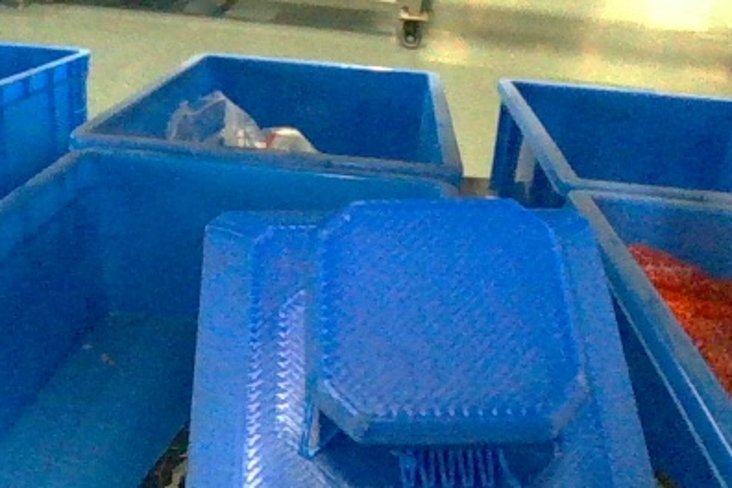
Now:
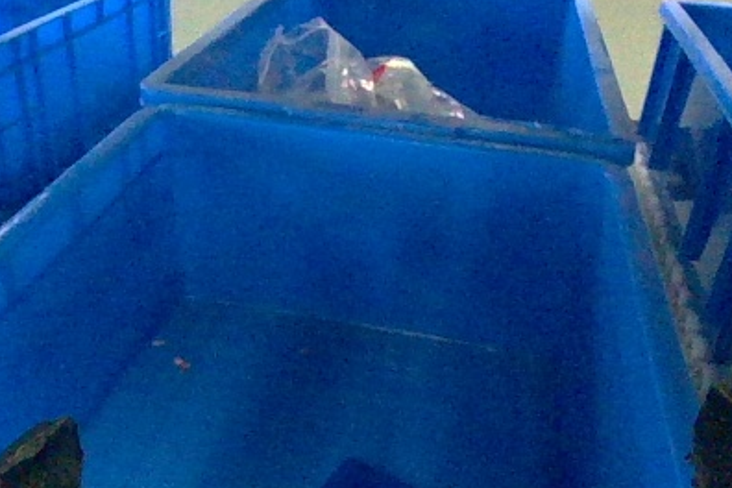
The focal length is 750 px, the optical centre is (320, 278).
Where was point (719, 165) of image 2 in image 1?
[538, 196]
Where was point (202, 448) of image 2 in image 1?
[127, 418]
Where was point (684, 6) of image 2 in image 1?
[515, 83]
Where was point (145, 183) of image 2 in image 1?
[76, 208]
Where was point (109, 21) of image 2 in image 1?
[34, 96]
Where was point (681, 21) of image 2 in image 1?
[510, 93]
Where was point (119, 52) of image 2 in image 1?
[42, 123]
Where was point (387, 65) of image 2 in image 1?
[278, 133]
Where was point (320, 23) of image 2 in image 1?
[219, 95]
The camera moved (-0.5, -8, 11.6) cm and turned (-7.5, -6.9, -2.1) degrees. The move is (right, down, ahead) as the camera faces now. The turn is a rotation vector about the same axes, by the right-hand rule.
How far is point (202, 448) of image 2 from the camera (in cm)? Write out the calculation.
Same point in image 1: (127, 418)
Lens distortion: small
With the camera's turn undone = (127, 418) rotated by (7.5, 6.9, 2.1) degrees = (220, 311)
Shift in y = 311 - 448 = -137 px
Pixels from centre = 311 - 278 = 33 px
Depth = (focal length * move down - pixels from centre * move ahead) / shift = (750 * (-8) - 33 * 11.6) / (-137) = (-6000 - 382.8) / (-137) = -6382.8 / (-137) = 46.6 cm
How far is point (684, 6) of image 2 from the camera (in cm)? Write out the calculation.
Same point in image 1: (515, 83)
Lens distortion: small
With the camera's turn undone = (515, 83) rotated by (7.5, 6.9, 2.1) degrees = (636, -27)
Shift in x = 636 - 684 = -48 px
Pixels from centre = 636 - 320 = 316 px
Depth = (focal length * move right - pixels from centre * move ahead) / shift = (750 * (-0.5) - 316 * 11.6) / (-48) = (-375 - 3665.6) / (-48) = -4040.6 / (-48) = 84.2 cm
